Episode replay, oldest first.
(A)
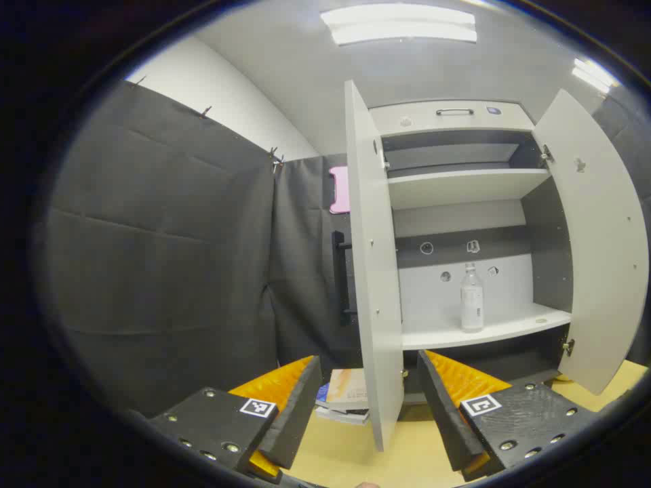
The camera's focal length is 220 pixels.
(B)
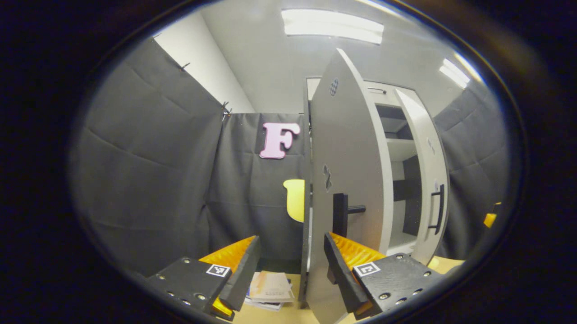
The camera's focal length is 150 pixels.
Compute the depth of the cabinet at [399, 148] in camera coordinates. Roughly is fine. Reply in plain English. In camera coordinates, the cabinet at [399, 148] has a depth of 43 cm.
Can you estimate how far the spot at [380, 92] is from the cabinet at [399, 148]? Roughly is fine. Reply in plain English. The actual distance between the cabinet at [399, 148] and the spot at [380, 92] is close to 26 cm.
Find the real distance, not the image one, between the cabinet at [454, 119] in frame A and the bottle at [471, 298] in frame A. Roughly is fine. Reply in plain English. The vector from the cabinet at [454, 119] in frame A to the bottle at [471, 298] in frame A has a length of 58 cm.
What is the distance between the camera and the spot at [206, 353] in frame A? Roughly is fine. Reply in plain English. The depth of the spot at [206, 353] in frame A is 69 cm.
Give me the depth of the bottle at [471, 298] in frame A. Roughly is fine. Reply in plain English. The distance between the lens and the bottle at [471, 298] in frame A is 45 cm.
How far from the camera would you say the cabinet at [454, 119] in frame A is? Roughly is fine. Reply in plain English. The cabinet at [454, 119] in frame A is at a depth of 44 cm.
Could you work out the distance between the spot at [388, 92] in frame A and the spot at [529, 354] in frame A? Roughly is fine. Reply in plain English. The distance of the spot at [388, 92] in frame A from the spot at [529, 354] in frame A is about 243 cm.
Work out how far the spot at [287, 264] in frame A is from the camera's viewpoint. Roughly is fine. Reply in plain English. The z-distance from the camera to the spot at [287, 264] in frame A is 116 cm.
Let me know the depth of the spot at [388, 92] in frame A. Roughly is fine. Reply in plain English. The estimated depth of the spot at [388, 92] in frame A from the camera is 156 cm.
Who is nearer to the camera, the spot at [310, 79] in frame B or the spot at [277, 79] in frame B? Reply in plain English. Between the spot at [277, 79] in frame B and the spot at [310, 79] in frame B, the nearer to the camera turns out to be the spot at [310, 79] in frame B.
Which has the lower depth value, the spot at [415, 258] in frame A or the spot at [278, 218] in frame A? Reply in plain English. Checking the spot at [415, 258] in frame A against the spot at [278, 218] in frame A, the one with less depth is the spot at [415, 258] in frame A.
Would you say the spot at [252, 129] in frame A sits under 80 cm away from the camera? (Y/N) N
